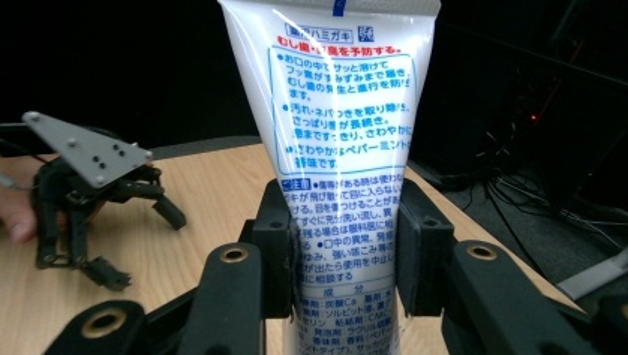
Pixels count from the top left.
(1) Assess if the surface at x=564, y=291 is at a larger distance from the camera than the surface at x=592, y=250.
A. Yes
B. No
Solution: B
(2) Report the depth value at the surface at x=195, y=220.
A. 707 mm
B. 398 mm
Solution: B
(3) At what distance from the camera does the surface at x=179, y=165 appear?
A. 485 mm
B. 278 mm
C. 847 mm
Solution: A
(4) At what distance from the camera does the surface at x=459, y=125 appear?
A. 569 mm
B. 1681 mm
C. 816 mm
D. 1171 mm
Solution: B
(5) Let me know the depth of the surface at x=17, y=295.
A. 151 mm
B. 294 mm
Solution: B
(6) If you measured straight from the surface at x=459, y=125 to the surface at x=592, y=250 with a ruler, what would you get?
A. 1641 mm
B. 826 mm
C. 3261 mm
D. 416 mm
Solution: B
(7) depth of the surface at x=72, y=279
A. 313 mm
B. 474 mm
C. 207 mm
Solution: A
